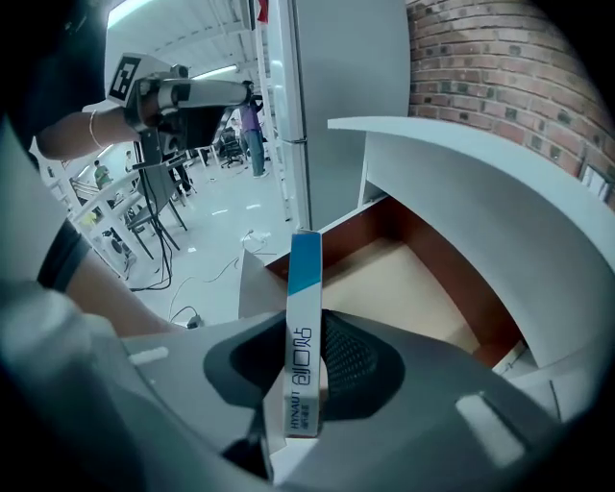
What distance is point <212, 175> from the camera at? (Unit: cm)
It's about 310.5 cm away.
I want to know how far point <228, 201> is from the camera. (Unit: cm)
179.2 cm from the camera.
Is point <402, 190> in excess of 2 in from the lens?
yes
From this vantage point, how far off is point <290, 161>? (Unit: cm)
Its depth is about 54.6 cm.
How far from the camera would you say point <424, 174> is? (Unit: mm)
About 106 mm.
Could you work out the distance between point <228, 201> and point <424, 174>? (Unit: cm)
211.2 cm
